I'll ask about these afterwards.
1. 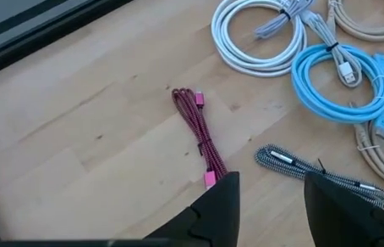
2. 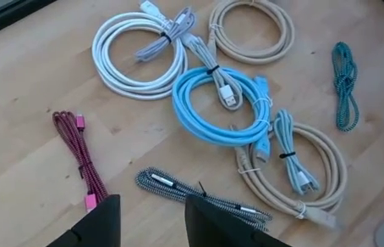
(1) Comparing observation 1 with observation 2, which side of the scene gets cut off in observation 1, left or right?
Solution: Right.
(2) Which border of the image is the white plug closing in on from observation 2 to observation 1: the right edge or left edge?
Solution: Right edge.
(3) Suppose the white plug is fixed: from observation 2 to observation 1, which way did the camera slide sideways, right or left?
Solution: Left.
